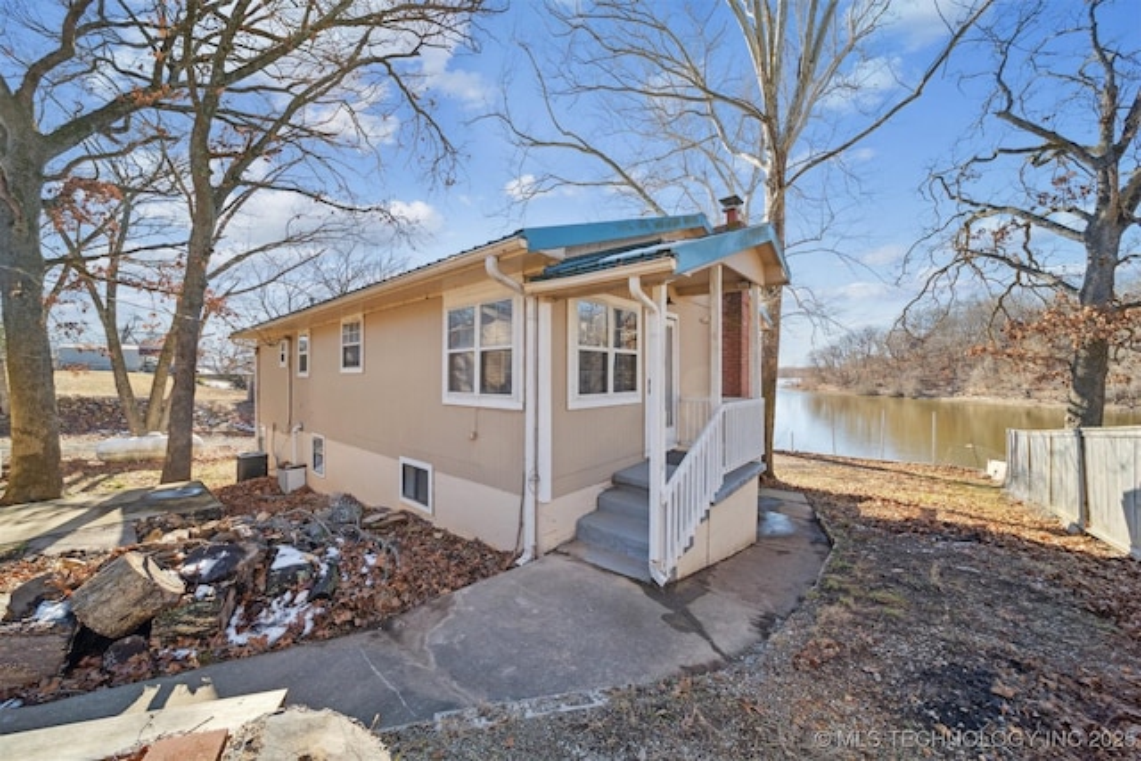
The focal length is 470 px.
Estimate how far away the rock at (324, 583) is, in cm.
429.9
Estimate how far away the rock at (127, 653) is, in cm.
334.3
